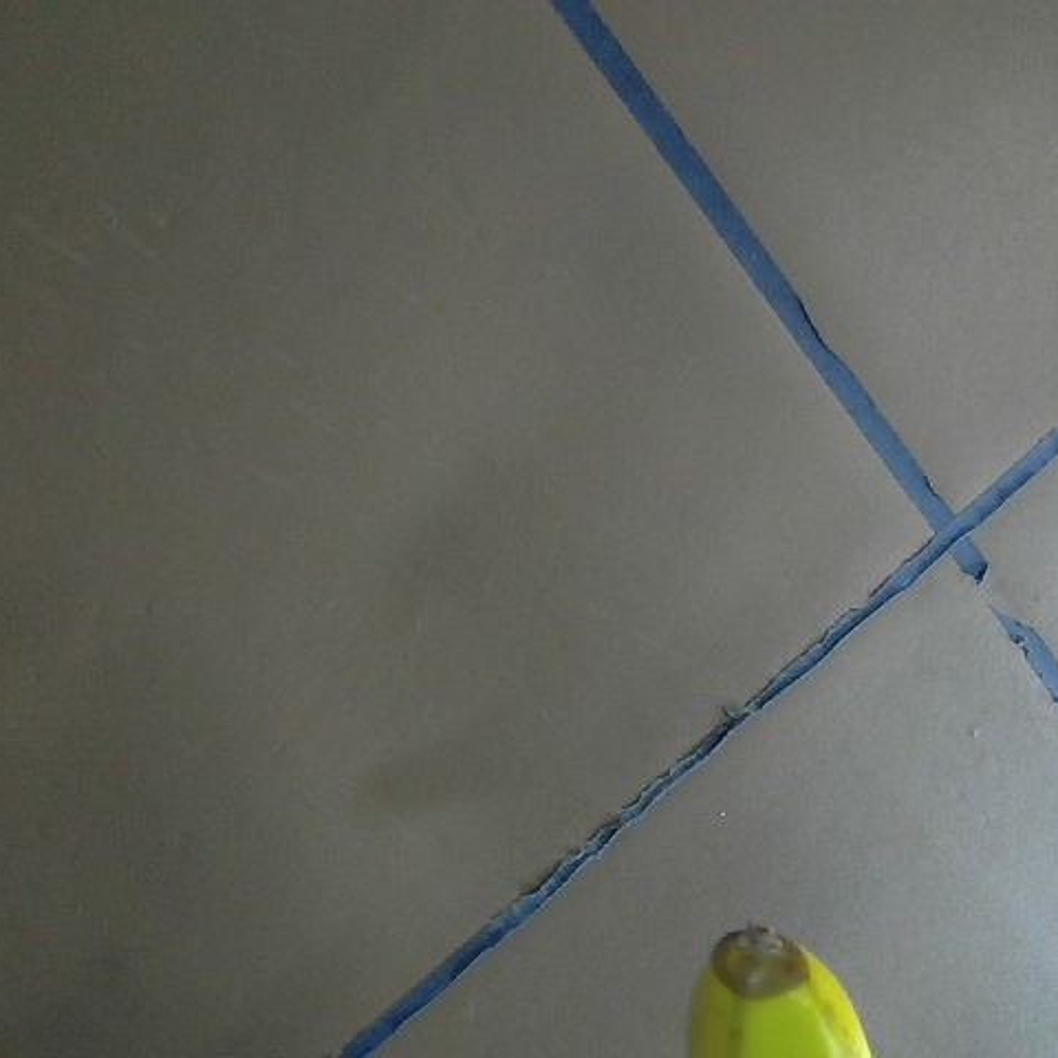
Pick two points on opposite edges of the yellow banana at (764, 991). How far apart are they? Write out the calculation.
Physical span ≈ 2.7 cm
Edges: (695, 991), (845, 991)
Span in the image = 845 − 695 = 150 px
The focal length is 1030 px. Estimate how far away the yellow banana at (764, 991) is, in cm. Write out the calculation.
Depth = focal length × physical span / span in the image = 1030 × 2.7 / 150 = 18.5 cm
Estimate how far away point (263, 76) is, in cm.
29.6
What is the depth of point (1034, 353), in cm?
38.7
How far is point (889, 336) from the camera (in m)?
0.370
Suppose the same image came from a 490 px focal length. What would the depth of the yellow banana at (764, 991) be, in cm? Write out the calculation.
Depth = focal length × physical span / span in the image = 490 × 2.7 / 150 = 8.8 cm
